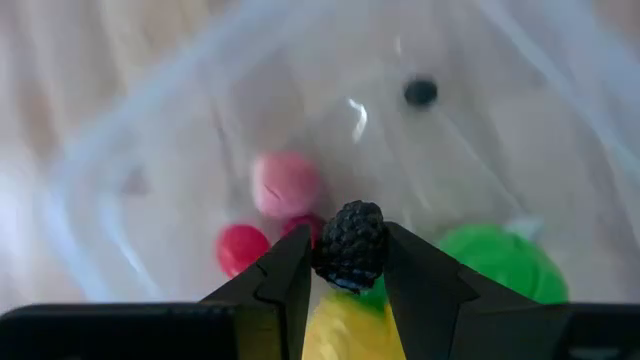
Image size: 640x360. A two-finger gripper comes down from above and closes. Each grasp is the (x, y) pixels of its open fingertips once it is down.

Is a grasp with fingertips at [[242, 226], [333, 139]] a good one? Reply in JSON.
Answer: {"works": false, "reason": "blocked"}

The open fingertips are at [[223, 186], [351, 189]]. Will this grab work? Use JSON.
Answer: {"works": true}

